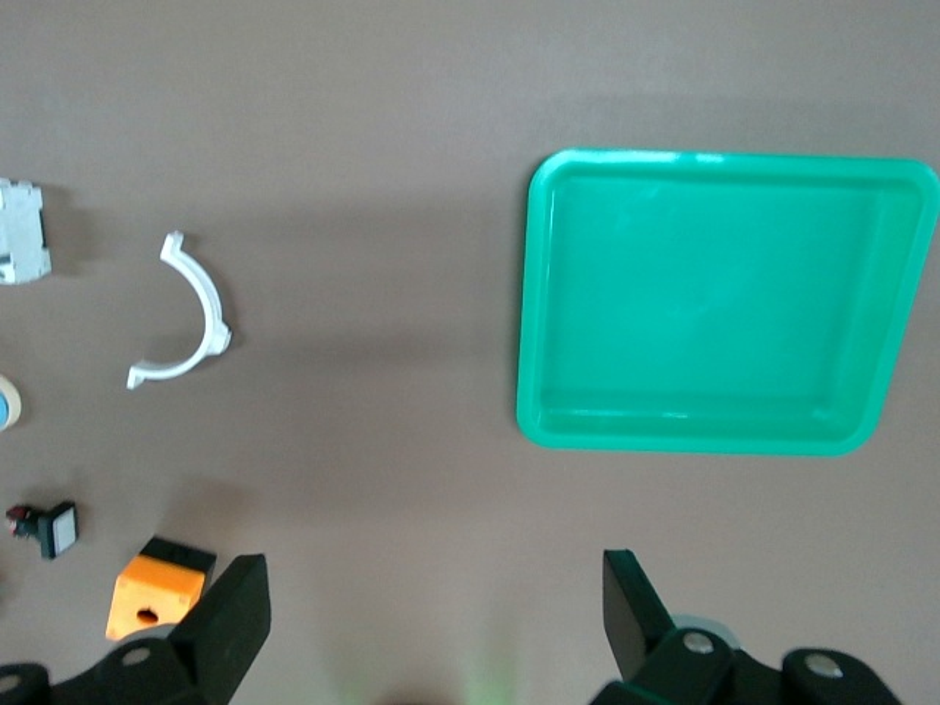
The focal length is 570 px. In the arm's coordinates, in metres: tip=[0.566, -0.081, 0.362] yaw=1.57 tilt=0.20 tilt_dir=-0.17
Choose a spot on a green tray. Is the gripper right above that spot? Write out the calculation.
Green tray: at (718, 294)
Going straight down, the gripper lands at: (470, 294)
Offset right in the image: about 0.220 m
Offset up in the image: about -0.002 m
Image right, in the arm's axes = (cos(yaw), sin(yaw)) = (cos(1.57), sin(1.57)) = (0.001, 1.000)
Image up, in the arm's axes = (-sin(yaw), cos(yaw)) = (-1.000, 0.001)
Move = offset right * image right + offset up * image up = 0.220 * (0.001, 1.000) + (-0.002) * (-1.000, 0.001) = (0.002, 0.220) m
Target = tip + move = (0.566, -0.081) + (0.002, 0.220) = (0.568, 0.139) m
Distance to move = sqrt(0.002^2 + 0.220^2) = 0.220 m
Lined up (within 0.02 m)? 0.220 >= 0.02, so no
